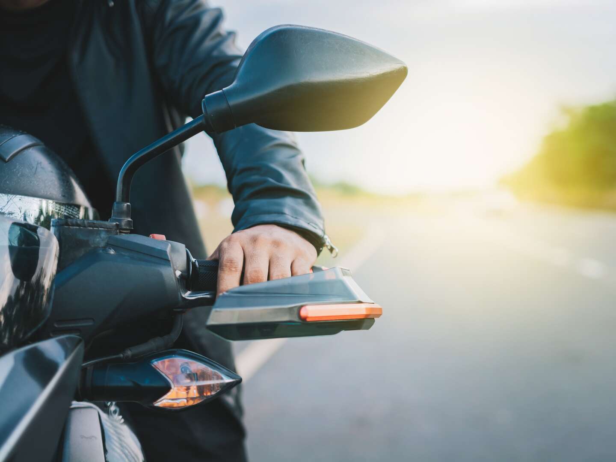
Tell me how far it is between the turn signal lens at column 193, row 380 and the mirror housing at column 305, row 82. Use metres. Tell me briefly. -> 0.283 m or so.
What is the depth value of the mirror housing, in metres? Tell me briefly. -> Looks like 0.740 m.
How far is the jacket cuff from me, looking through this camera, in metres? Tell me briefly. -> Close to 0.864 m.
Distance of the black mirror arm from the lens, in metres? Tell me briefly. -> Somewhere near 0.779 m.
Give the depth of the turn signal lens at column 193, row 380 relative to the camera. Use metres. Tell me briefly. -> 0.747 m, roughly.
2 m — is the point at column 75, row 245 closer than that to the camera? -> Yep.
